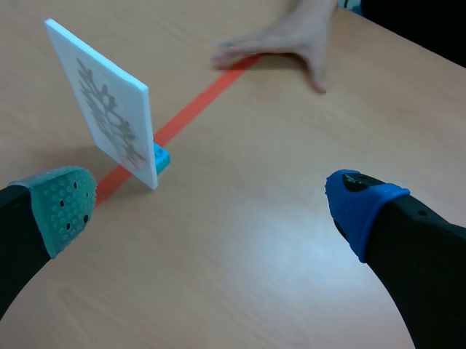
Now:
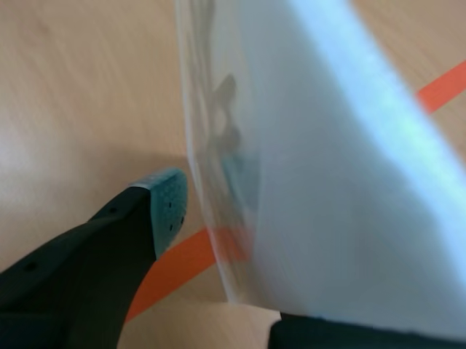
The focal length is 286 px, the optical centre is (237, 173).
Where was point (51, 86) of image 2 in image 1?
out of view
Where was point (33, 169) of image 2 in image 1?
[3, 164]
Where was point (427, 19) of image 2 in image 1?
[227, 29]
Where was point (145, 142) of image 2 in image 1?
[69, 134]
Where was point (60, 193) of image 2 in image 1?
[26, 172]
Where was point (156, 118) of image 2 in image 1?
[72, 120]
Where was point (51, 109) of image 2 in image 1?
[1, 130]
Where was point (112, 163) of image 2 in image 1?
[52, 150]
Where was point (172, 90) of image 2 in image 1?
[77, 103]
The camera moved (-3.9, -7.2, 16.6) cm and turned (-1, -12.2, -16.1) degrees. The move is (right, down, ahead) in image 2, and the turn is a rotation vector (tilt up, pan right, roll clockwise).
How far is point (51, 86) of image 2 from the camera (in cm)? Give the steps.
Match in image 1: out of view, so can't triangulate
Depth by eye: about 20.6 cm
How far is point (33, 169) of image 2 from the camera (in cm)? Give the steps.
Match in image 1: (3, 164)
Lens distortion: too large to triangulate
Depth by eye: about 17.8 cm
